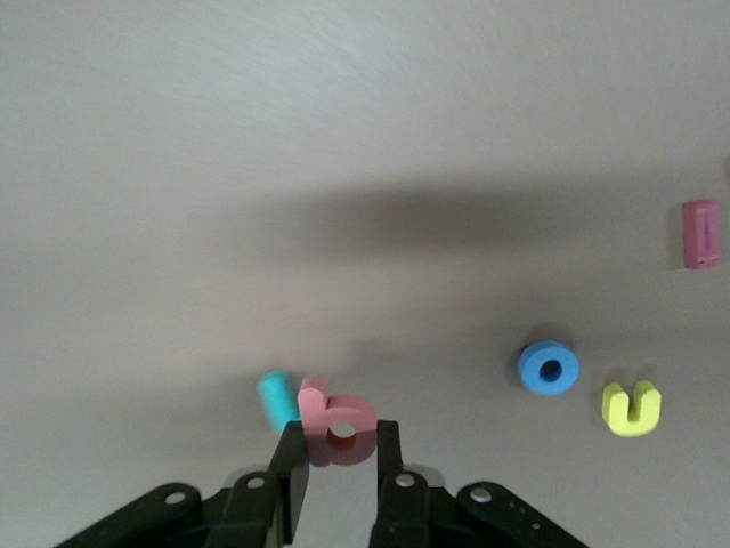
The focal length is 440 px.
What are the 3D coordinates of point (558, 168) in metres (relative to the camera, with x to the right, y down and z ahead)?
(0.076, -0.044, 0.176)

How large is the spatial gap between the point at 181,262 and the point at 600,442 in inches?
8.50

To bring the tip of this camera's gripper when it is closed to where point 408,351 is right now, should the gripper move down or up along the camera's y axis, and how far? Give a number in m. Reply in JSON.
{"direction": "up", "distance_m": 0.029}

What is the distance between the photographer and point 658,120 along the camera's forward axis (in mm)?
169

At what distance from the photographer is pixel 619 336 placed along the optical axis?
19.8 centimetres

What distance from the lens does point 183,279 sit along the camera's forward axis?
0.196 m

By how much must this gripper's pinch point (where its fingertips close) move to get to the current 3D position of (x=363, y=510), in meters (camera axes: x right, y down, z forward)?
(0.008, 0.060, 0.068)

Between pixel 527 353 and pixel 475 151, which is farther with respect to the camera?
pixel 527 353

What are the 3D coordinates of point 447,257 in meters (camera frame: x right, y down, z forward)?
(0.034, -0.009, 0.189)

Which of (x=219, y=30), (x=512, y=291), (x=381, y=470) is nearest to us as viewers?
(x=381, y=470)

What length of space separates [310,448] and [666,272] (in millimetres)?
164

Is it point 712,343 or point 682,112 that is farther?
point 712,343

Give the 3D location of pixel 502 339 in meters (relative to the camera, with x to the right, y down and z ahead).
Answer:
(0.061, 0.027, 0.200)

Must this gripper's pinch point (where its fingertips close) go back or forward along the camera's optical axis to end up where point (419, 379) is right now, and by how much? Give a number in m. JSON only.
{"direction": "forward", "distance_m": 0.043}

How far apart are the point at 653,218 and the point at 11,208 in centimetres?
27.1

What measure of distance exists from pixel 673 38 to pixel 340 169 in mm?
132

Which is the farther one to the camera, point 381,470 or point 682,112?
point 682,112

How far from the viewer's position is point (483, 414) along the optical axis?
21.2 centimetres

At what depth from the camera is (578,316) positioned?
0.195 m

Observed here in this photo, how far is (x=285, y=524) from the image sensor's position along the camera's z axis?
126 mm

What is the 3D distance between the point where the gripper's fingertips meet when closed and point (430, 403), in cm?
6.2

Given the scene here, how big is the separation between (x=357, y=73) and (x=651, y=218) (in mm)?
133

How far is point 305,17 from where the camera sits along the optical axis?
162 millimetres

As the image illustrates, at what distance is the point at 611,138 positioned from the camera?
172 mm

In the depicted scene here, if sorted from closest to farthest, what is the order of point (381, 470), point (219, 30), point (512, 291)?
point (381, 470), point (219, 30), point (512, 291)

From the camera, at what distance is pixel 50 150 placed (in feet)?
0.590

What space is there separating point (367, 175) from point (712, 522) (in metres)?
0.250
